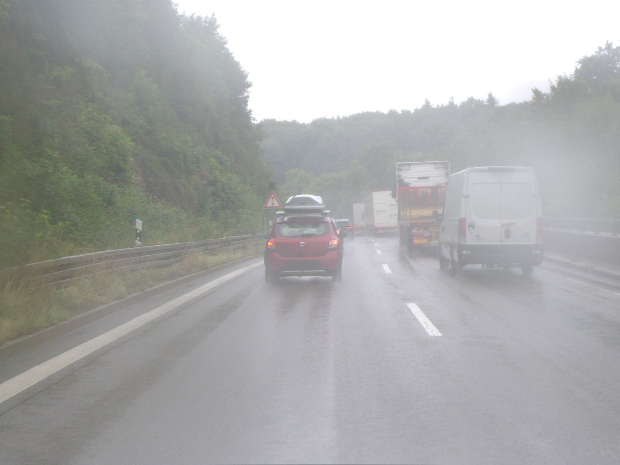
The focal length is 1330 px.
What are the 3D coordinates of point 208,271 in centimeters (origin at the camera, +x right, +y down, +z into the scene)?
(-254, 96, 3316)

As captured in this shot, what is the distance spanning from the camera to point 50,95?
4721cm

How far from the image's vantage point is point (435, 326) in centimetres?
1775

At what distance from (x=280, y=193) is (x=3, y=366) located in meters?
66.3

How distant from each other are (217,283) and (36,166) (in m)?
6.80

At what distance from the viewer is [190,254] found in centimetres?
3494

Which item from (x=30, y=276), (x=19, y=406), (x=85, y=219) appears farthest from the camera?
(x=85, y=219)

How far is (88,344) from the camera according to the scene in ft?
50.8

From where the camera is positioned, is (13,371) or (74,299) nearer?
(13,371)

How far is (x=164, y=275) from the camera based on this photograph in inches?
1162

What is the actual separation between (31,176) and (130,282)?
9.58 metres

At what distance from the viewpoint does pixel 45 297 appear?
18043 mm

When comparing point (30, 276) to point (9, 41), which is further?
point (9, 41)

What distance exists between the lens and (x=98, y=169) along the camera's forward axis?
46109mm

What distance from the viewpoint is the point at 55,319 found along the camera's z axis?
16.3 m

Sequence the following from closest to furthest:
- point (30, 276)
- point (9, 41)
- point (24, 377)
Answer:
1. point (24, 377)
2. point (30, 276)
3. point (9, 41)

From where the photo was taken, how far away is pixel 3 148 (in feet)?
102

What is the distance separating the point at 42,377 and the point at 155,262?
1653 cm

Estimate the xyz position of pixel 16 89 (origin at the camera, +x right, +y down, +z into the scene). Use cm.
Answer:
(-914, -442, 4136)

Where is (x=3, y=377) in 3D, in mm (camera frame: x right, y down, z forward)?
(-2937, 1379, 12753)

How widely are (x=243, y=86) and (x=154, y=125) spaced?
800cm

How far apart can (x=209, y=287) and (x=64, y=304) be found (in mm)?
8879

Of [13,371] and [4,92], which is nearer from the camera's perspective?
[13,371]
